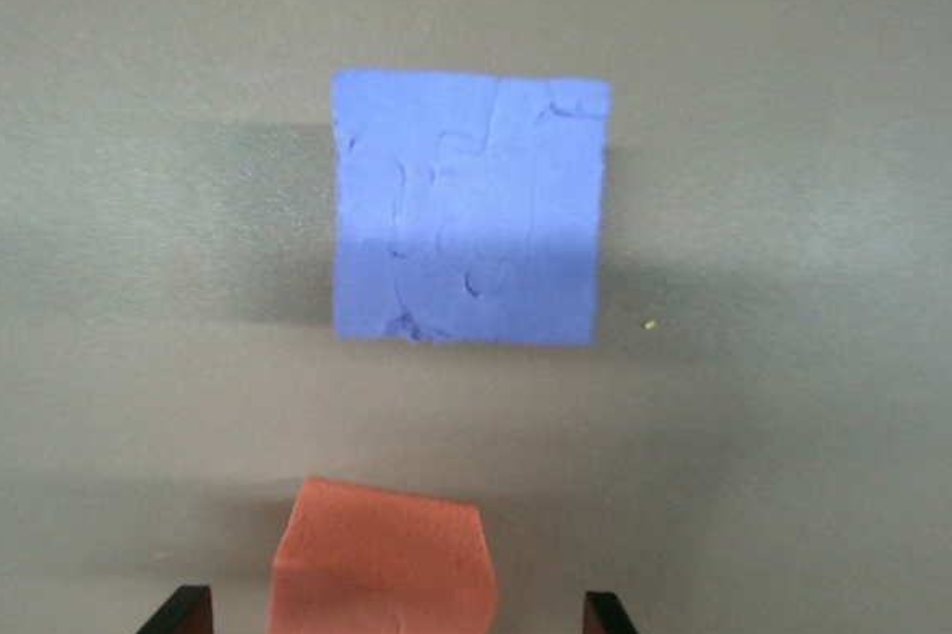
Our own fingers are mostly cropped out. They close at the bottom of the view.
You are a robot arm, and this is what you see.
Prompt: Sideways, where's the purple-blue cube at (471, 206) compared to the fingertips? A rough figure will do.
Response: 0.02 m to the right

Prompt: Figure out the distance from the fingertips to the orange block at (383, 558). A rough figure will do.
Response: 0.02 m

